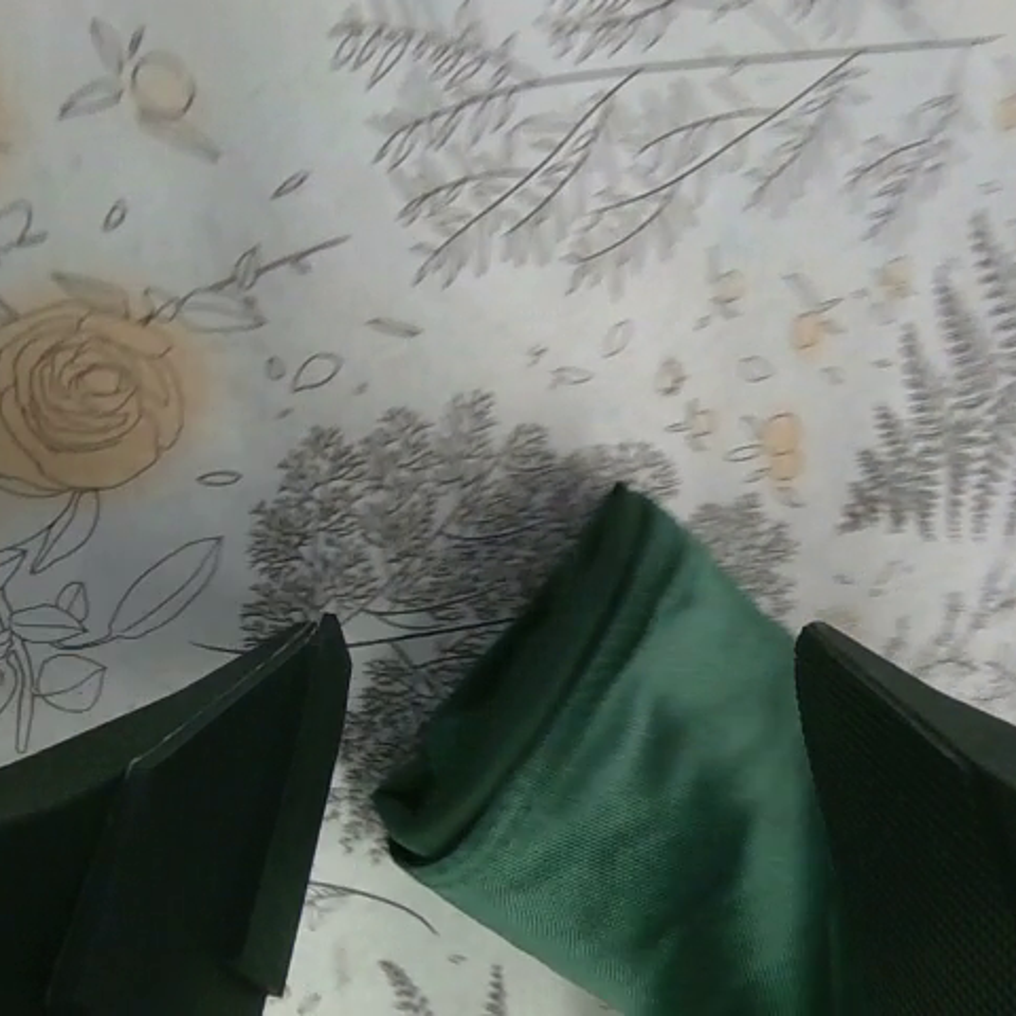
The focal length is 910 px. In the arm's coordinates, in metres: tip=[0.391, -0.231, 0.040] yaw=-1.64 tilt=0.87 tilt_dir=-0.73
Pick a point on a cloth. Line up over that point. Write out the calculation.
Cloth: pixel (602, 813)
Spot straight below the gripper: (481, 591)
Error right in the picture ≈ 0.014 m
Error up in the picture ≈ -0.043 m
Picture right, in the arm's axes = (cos(yaw), sin(yaw)) = (cos(-1.64), sin(-1.64)) = (-0.069, -0.998)
Picture up, in the arm's axes = (-sin(yaw), cos(yaw)) = (0.998, -0.069)
Move = error right × picture right + error up × picture up = 0.014 × (-0.069, -0.998) + (-0.043) × (0.998, -0.069) = (-0.044, -0.011) m
Target = tip + move = (0.391, -0.231) + (-0.044, -0.011) = (0.347, -0.242) m
Distance to move = √((-0.044)² + (-0.011)²) = 0.045 m
Lined up before moving (within 0.02 m)? 0.045 ≥ 0.02, so no
